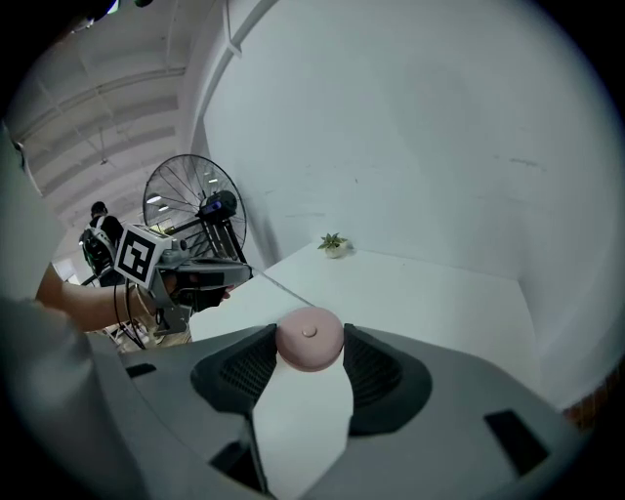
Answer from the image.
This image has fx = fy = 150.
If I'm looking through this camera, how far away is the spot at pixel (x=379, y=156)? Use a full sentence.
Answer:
The estimated depth of the spot at pixel (x=379, y=156) from the camera is 35.6 centimeters.
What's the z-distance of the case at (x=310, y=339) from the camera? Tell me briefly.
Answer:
The depth of the case at (x=310, y=339) is 9.6 centimeters.
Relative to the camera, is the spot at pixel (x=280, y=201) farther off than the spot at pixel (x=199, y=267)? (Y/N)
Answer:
Y.
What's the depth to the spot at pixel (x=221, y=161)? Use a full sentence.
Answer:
The image puts the spot at pixel (x=221, y=161) at a depth of 108.8 centimeters.
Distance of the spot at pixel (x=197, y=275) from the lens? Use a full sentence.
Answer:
The range from the camera to the spot at pixel (x=197, y=275) is 16.2 centimeters.
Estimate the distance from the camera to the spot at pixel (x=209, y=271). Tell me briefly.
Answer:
The spot at pixel (x=209, y=271) sits 17.1 centimeters from the camera.
